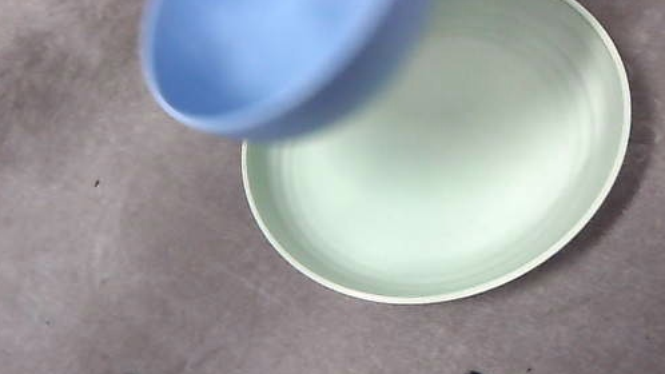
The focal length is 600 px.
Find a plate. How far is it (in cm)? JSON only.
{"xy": [452, 158], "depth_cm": 32.8}
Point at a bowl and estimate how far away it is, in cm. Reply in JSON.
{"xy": [285, 31], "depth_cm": 30.9}
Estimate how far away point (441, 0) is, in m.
0.364
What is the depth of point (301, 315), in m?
0.327
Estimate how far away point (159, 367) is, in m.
0.343
